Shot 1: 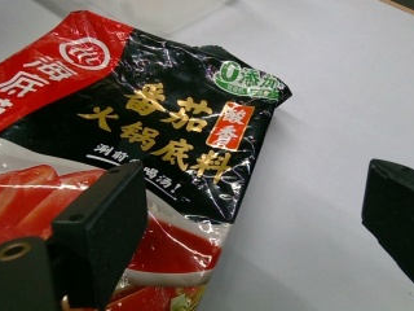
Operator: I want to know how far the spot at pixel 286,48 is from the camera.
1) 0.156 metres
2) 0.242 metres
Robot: 2
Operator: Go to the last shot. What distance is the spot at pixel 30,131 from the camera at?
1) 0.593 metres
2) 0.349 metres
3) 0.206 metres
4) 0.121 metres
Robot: 4
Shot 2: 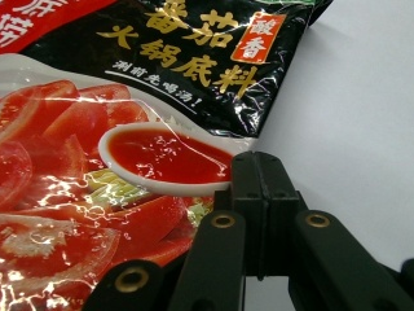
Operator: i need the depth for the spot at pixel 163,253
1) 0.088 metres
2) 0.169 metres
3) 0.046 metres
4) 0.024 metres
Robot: 1
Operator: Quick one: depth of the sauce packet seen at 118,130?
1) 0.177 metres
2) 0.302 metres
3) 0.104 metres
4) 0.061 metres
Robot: 3
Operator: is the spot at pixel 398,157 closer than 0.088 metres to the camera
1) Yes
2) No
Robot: 2
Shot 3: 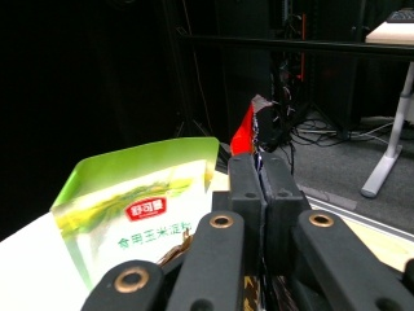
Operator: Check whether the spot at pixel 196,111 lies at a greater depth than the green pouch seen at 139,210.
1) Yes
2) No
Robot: 1
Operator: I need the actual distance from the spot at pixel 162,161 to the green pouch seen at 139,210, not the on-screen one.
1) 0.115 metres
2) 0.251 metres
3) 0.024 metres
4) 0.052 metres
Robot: 4
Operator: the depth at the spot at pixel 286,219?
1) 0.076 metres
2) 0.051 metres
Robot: 1
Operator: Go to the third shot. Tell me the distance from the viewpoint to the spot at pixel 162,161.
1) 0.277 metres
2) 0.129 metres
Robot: 1
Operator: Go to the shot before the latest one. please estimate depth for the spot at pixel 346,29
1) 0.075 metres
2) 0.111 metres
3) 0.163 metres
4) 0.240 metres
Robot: 3
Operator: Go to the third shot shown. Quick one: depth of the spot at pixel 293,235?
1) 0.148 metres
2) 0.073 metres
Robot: 2
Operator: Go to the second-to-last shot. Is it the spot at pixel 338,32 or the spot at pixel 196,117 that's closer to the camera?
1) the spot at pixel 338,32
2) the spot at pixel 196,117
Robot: 2
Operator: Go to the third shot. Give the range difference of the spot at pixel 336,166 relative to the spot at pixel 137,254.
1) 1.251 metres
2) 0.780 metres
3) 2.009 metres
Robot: 1
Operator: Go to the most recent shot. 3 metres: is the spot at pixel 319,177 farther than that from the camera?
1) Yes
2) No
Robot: 2
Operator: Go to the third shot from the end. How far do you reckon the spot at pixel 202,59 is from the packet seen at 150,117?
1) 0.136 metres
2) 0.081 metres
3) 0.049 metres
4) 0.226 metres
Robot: 3
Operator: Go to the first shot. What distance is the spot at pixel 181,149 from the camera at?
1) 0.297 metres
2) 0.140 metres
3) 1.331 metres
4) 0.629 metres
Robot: 2
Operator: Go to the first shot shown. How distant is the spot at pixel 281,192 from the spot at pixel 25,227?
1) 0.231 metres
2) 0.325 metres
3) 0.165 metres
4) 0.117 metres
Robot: 4
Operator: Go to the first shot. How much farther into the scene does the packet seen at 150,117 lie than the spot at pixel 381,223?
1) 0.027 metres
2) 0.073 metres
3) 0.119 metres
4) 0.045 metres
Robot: 2
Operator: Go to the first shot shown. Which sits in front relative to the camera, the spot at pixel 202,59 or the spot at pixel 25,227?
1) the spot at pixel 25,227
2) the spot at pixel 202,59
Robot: 1
